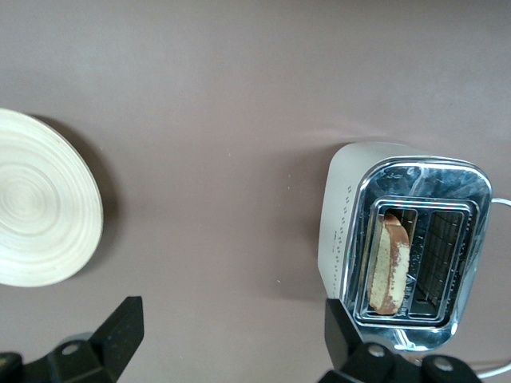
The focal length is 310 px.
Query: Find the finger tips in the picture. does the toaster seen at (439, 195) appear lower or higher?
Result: The toaster seen at (439, 195) is higher in the picture.
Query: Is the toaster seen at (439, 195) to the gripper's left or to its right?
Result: The answer is right.
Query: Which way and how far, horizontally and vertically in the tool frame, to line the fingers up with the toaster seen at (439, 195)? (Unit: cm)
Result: Move 21.1 centimetres to the right and 3.6 centimetres up.
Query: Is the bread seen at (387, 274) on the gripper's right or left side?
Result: Right.
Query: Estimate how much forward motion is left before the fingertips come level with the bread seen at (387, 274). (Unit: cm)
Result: Something like 16.8 centimetres.
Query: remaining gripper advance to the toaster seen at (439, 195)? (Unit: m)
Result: About 0.175 metres, forward only.
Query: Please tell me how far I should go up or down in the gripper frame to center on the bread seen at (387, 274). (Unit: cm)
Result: The gripper's vertical error to the bread seen at (387, 274), expressed in its own frame, is 5.0 centimetres down.
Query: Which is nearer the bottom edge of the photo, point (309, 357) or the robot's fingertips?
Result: Point (309, 357) is nearer the bottom of the photo than the robot's fingertips.
